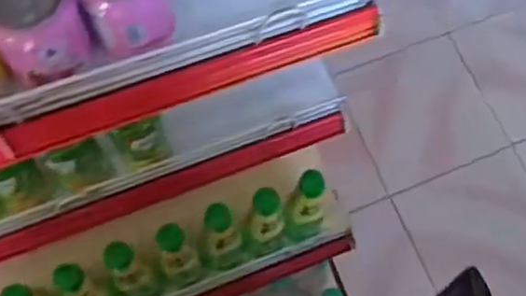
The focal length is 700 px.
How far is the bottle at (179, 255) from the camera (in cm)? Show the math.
Endpoints: (165, 224), (188, 286)
True size ≈ 8.3 cm
Apparent size = √((188 - 165)² + (286 - 224)²) = 66 px
Distance from the camera = focal length · true size / apparent size = 700 · 8.3 / 66 = 88.0 cm
